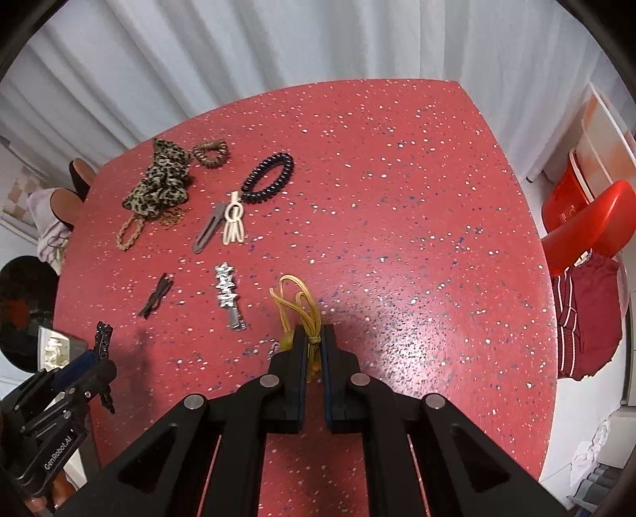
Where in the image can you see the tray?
(51, 350)

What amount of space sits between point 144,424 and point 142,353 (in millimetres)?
82

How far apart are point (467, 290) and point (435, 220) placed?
0.215ft

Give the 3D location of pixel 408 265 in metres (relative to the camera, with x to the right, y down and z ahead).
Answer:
(0.076, -0.005, 0.182)

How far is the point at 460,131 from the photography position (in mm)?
215

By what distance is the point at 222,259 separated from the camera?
0.719 ft

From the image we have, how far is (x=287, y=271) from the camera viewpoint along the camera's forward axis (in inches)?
7.92

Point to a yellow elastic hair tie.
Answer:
(297, 302)

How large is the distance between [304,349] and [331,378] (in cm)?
2.3

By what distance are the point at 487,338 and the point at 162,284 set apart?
30.9 cm

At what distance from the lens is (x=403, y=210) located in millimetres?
198

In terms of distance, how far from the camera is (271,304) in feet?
0.64

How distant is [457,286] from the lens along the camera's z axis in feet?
0.55

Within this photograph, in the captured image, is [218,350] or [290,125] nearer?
[218,350]

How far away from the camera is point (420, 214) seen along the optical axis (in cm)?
19.4

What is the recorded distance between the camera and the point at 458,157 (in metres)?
0.20

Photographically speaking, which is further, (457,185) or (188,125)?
(188,125)

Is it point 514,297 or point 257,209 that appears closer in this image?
point 514,297

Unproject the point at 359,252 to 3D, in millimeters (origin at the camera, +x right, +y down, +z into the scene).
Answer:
(38, -16, 194)
